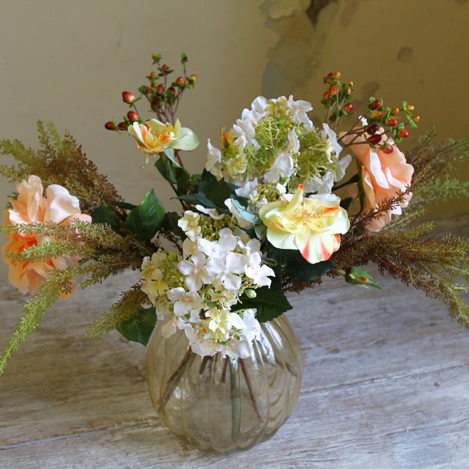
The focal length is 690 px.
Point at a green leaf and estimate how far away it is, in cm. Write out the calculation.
Pixel: (266, 303)
Edge pixels: (231, 306), (288, 300)
Span in the image = sqrt((288 - 231)**2 + (306 - 300)**2) = 57 px
Real span ~ 6.6 cm
Depth = focal length * real span / span in the image = 690 * 6.6 / 57 = 79.9 cm
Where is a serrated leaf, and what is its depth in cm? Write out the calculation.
Pixel: (305, 268)
Edge pixels: (286, 265), (335, 266)
Span in the image = sqrt((335 - 286)**2 + (266 - 265)**2) = 49 px
Real span ~ 5.7 cm
Depth = focal length * real span / span in the image = 690 * 5.7 / 49 = 80.3 cm
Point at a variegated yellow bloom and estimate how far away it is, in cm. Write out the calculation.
Pixel: (306, 223)
Edge pixels: (259, 215), (348, 230)
Span in the image = sqrt((348 - 259)**2 + (230 - 215)**2) = 90 px
Real span ~ 9.5 cm
Depth = focal length * real span / span in the image = 690 * 9.5 / 90 = 72.8 cm
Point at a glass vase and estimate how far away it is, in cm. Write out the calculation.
Pixel: (226, 388)
Edge pixels: (150, 396), (300, 381)
Span in the image = sqrt((300 - 150)**2 + (396 - 381)**2) = 151 px
Real span ~ 20.8 cm
Depth = focal length * real span / span in the image = 690 * 20.8 / 151 = 95.0 cm
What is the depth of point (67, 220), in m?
0.79
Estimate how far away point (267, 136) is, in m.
0.78
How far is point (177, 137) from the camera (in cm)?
81.9
